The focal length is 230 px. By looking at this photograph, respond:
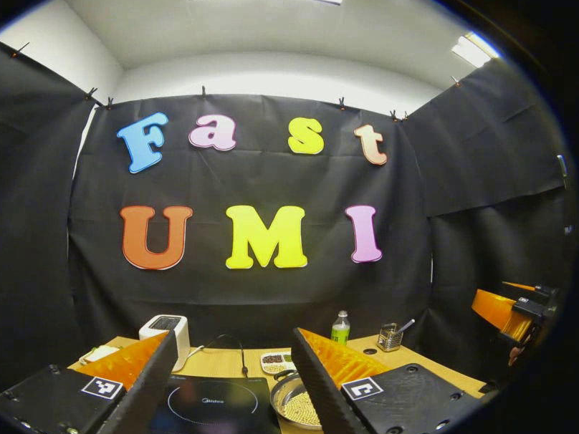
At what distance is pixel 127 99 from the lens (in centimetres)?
98.8

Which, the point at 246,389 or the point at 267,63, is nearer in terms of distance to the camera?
the point at 246,389

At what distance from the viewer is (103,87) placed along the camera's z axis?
87.9 centimetres

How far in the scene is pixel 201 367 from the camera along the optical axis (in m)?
0.532

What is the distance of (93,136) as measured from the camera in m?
0.811

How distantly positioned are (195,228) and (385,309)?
0.920 meters

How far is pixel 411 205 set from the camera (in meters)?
1.113

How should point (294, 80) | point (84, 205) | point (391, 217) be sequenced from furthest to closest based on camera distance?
point (294, 80)
point (391, 217)
point (84, 205)

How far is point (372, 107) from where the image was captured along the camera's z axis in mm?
1399

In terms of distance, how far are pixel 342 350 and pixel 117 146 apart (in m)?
1.230

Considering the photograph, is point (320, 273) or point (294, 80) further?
point (294, 80)

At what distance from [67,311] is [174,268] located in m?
0.540

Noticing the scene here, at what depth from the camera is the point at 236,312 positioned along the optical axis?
32.87 inches

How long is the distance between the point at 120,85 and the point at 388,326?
2.151 metres

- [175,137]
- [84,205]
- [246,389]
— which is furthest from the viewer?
[175,137]

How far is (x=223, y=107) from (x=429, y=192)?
1.209 m

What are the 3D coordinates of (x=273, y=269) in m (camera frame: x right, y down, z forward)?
(-0.062, 0.244, 0.913)

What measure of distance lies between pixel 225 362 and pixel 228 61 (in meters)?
1.955

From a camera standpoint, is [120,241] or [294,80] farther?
[294,80]

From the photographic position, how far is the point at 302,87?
1307mm

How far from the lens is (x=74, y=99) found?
2.115ft

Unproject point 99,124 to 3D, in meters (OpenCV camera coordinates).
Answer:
(-0.979, -0.617, 0.830)

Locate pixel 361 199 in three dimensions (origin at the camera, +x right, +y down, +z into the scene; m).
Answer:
(0.350, -0.098, 1.066)
